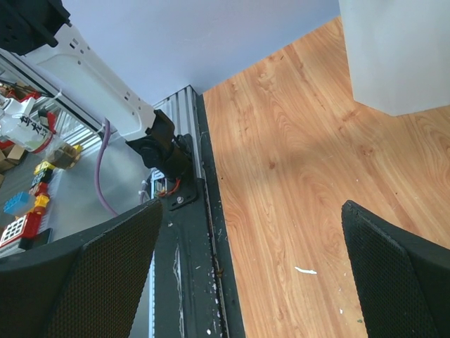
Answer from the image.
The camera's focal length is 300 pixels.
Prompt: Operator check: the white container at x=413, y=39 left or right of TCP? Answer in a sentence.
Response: To center on the white container at x=413, y=39, the arm must translate right.

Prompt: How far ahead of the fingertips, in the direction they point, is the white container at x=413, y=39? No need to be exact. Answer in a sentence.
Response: Only counting the approach direction, the white container at x=413, y=39 is forward of the fingertip plane by 0.31 m.

